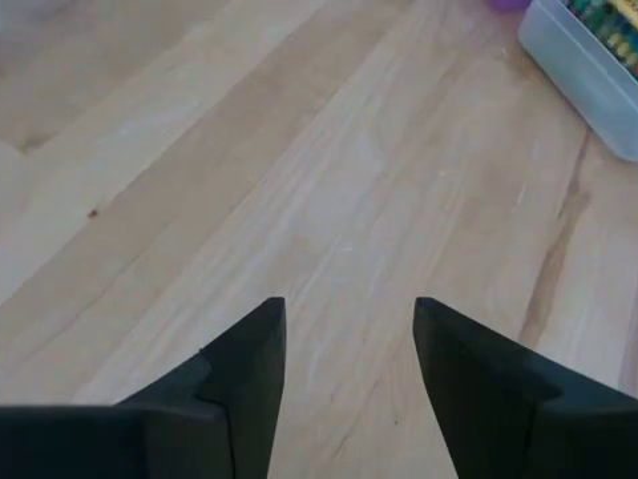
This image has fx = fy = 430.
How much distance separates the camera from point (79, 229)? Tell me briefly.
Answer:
7.2 inches from the camera.
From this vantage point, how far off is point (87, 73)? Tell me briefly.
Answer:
8.9 inches, roughly.
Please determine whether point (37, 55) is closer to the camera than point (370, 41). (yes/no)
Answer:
Yes
